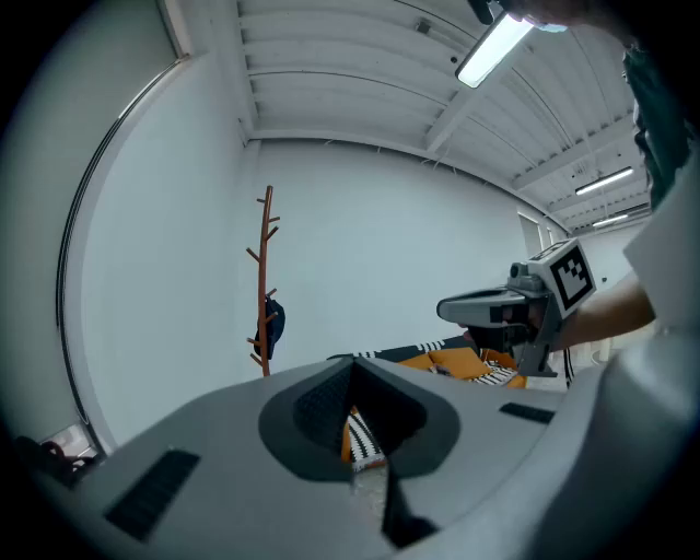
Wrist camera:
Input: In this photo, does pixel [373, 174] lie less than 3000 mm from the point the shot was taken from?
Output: yep
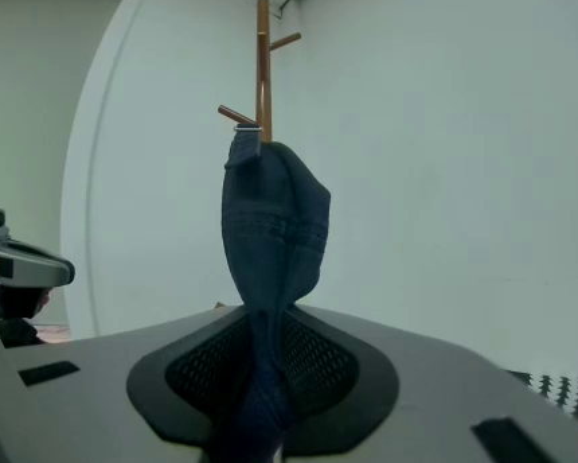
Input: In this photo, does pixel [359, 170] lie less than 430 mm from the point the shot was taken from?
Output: nope
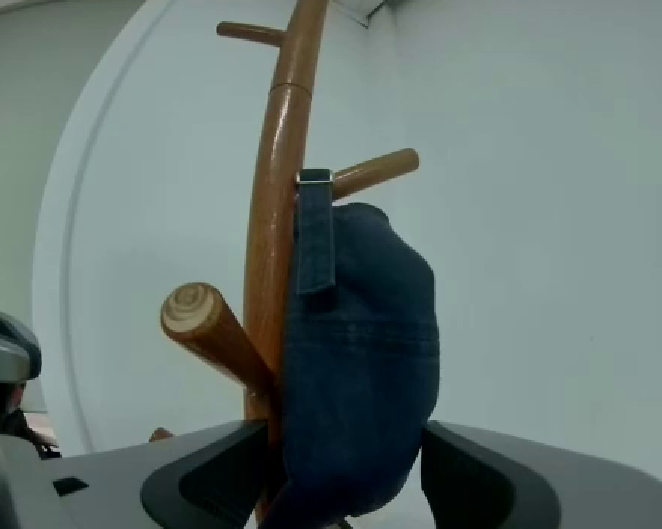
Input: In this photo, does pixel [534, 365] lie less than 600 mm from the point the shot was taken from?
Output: yep
